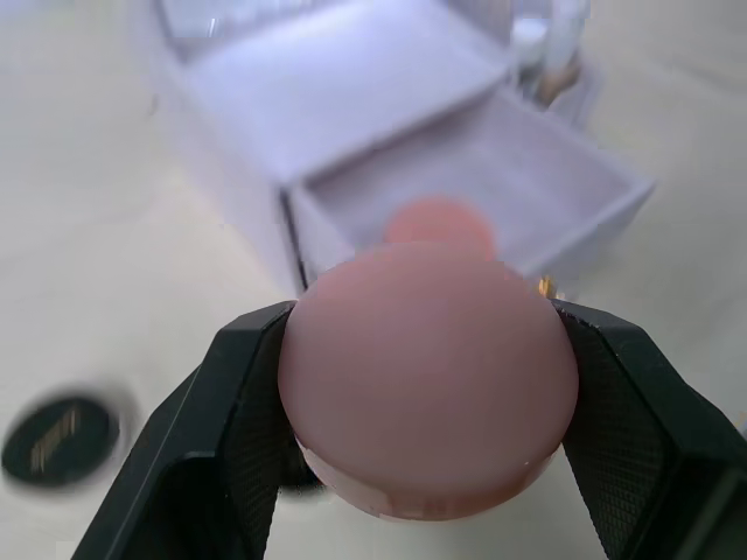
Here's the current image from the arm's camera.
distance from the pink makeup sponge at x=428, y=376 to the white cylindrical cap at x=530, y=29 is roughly 0.299 m
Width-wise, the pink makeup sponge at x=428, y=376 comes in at 0.053 m.
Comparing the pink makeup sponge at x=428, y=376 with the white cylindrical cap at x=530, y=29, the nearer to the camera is the pink makeup sponge.
